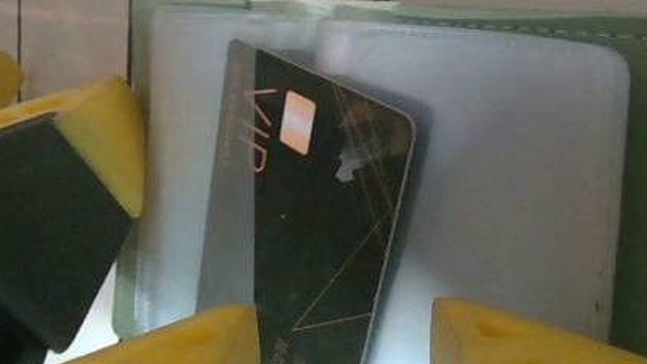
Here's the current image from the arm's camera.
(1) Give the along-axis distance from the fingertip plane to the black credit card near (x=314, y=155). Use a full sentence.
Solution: Along the tool axis, the black credit card near (x=314, y=155) sits beyond the tool tip by 3.7 cm.
